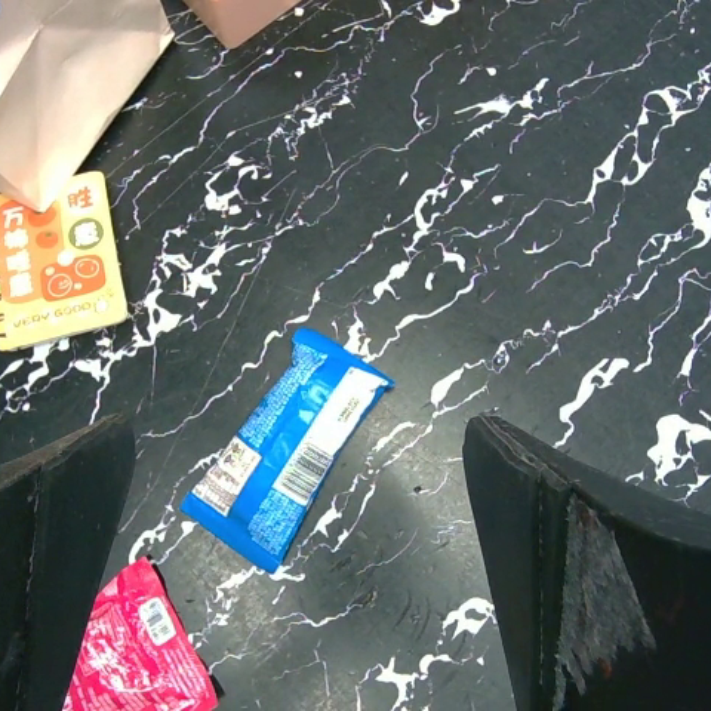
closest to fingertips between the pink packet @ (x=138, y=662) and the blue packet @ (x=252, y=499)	the blue packet
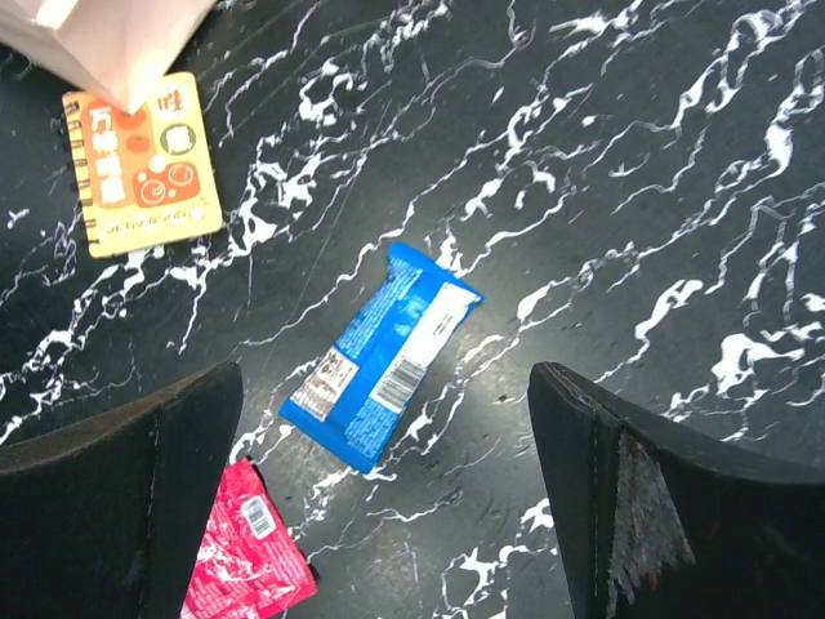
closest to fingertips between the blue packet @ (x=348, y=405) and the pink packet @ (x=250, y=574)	the blue packet
